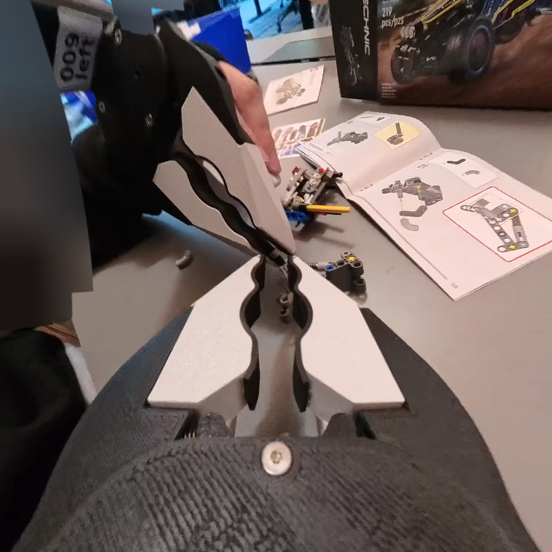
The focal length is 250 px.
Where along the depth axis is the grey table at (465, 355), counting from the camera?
About 144 mm from the camera.

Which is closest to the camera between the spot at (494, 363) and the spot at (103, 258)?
The nearer one is the spot at (494, 363).

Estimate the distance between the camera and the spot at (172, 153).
It's about 171 mm away.

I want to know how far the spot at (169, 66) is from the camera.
It's about 137 mm away.

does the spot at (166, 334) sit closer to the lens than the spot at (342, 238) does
yep

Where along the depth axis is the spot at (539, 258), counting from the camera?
Its depth is about 161 mm.

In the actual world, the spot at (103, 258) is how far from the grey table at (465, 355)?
Approximately 375 mm.

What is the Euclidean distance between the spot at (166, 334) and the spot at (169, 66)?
It's about 143 mm.

